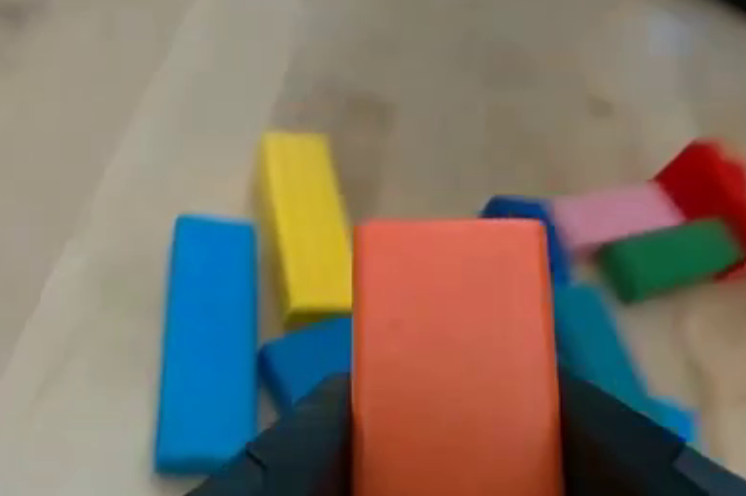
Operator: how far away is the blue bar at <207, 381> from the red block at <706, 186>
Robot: Estimated: 24.8 centimeters.
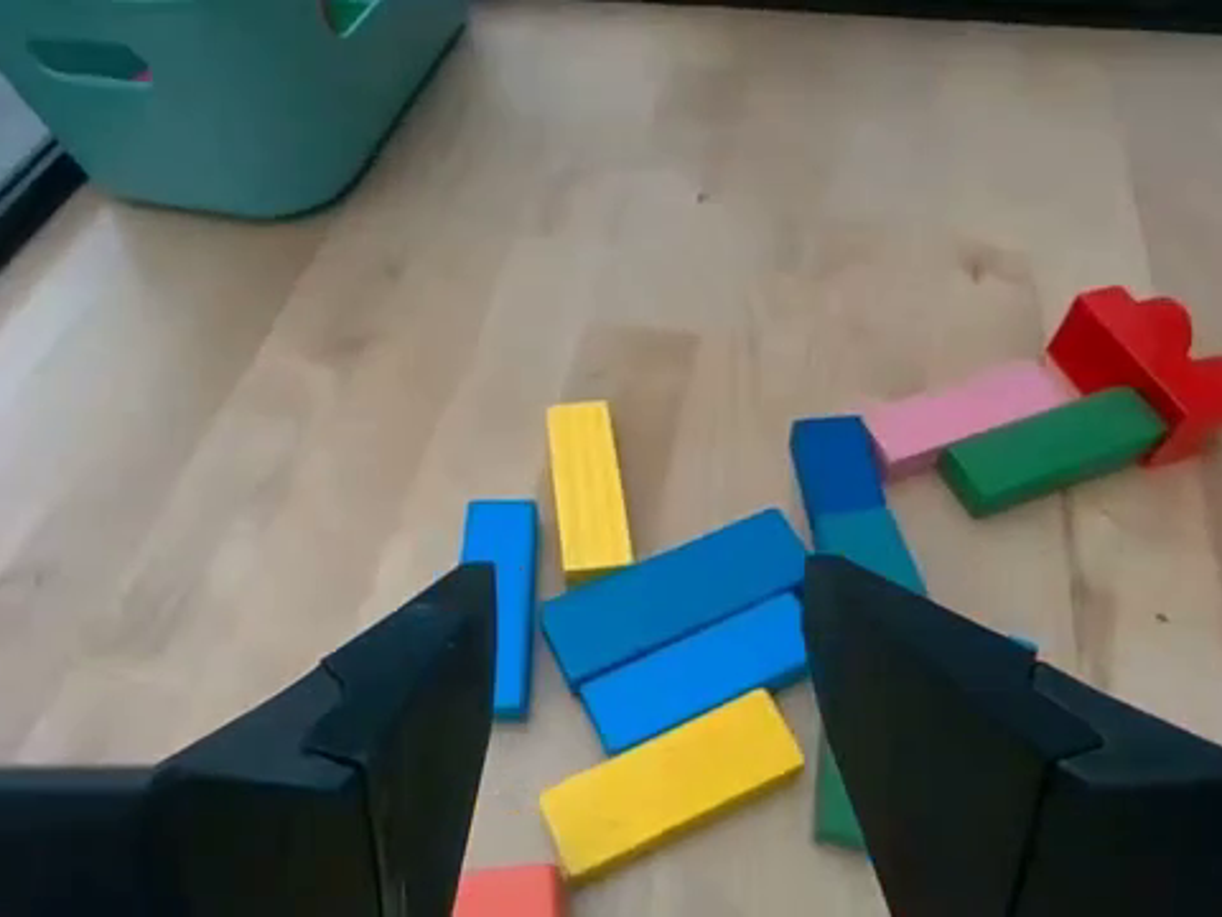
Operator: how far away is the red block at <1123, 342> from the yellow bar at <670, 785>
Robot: Estimated: 22.6 centimeters.
